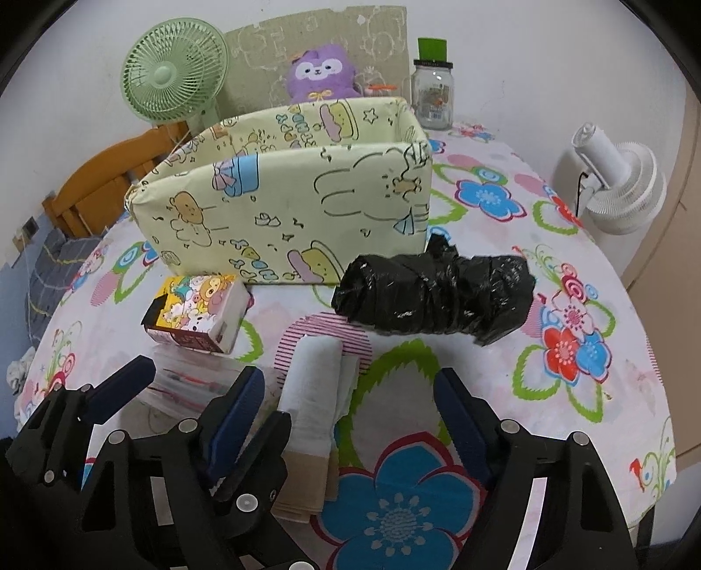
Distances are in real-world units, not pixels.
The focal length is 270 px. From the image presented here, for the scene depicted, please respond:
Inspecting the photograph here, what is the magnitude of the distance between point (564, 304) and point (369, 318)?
154 mm

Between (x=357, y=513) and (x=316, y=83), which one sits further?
(x=316, y=83)

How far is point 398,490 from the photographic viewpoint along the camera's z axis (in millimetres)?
104

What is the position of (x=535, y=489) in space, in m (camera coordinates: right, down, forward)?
(0.097, 0.099, 0.089)

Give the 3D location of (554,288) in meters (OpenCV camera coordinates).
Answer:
(0.160, -0.009, 0.166)

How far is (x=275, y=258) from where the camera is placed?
0.165m

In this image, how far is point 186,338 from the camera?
5.85 inches

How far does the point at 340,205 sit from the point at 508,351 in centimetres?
12.9

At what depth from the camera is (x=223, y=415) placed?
7.6 cm

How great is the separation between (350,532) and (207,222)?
0.184m

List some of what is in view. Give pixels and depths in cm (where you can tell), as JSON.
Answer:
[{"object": "pale yellow fabric bin", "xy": [289, 211], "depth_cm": 13.4}, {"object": "white fan", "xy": [622, 184]}, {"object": "folded white cloth", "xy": [316, 390], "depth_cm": 12.7}, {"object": "small tissue pack", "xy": [197, 312], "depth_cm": 15.4}, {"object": "bench", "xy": [592, 408]}, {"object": "purple plush", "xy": [322, 73], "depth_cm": 37.0}]

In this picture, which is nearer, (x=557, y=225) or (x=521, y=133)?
(x=557, y=225)

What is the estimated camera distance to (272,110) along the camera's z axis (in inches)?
8.24

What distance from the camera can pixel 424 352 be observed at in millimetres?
150

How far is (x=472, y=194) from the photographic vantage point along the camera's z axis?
0.253m

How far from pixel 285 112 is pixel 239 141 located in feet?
0.199

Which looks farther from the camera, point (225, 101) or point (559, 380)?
point (225, 101)

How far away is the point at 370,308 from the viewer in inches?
5.24
